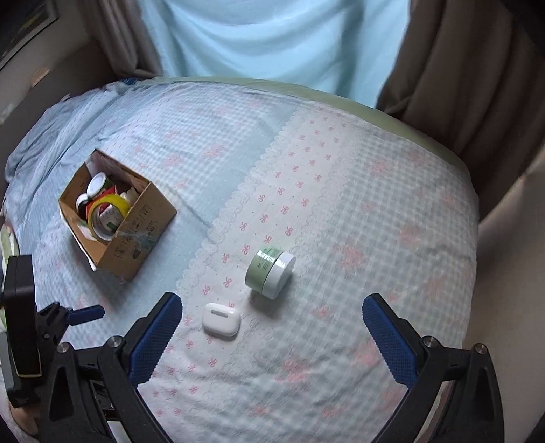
how far apart the point at (x=270, y=273) and pixel (x=352, y=90)
Answer in cm.
=> Somewhere around 74.3 centimeters.
which is deeper the point at (x=270, y=273) or pixel (x=390, y=316)
=> The point at (x=270, y=273) is the farther one.
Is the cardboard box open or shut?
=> Open
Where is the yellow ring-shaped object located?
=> The yellow ring-shaped object is in the cardboard box.
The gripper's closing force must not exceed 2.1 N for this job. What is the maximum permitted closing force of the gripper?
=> 2.1 N
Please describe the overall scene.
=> A gripper with dark blue pads is held over a broad surface covered by a pale patterned cloth. A small green and white cylindrical object and a small white rounded object lie on the cloth, and a brown cardboard box holding assorted items sits to the left. Blue fabric and dark curtains are visible in the background.
